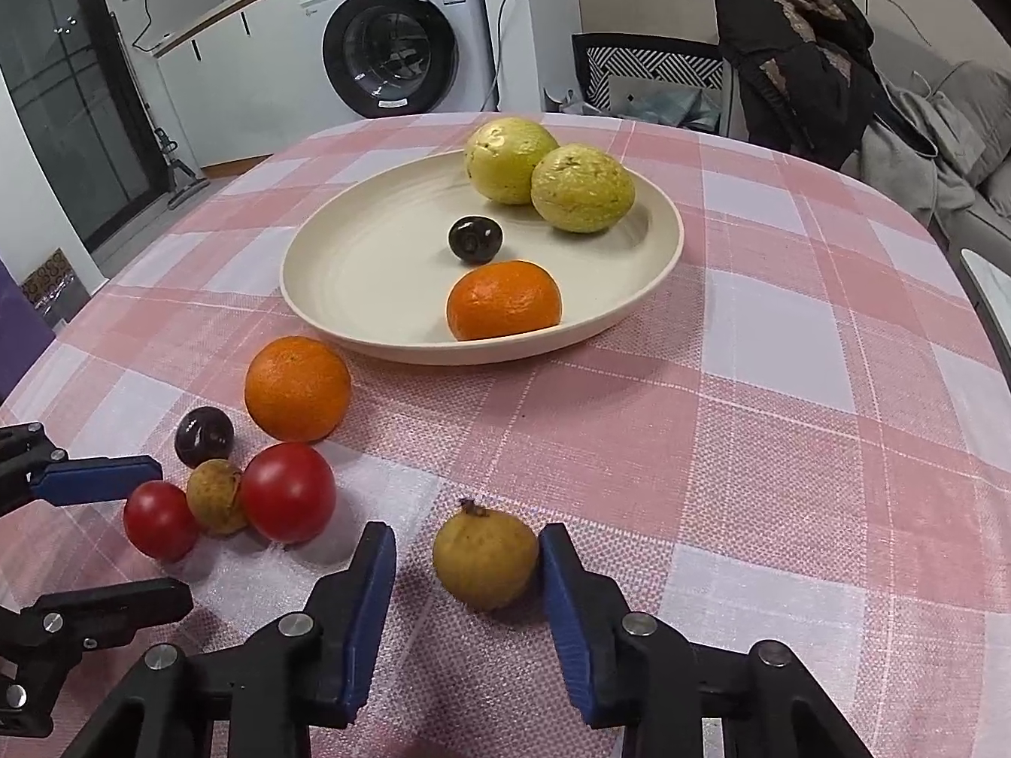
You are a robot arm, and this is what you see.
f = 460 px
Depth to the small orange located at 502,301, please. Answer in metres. 0.150 m.
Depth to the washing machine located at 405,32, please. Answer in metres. 1.150 m.
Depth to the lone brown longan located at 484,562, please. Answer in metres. 0.107 m.
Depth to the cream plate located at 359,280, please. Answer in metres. 0.226 m.
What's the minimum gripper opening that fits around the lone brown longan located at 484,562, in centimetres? 2.7 cm or so.
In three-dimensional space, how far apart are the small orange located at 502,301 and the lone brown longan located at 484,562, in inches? I'd say 3.4 in.
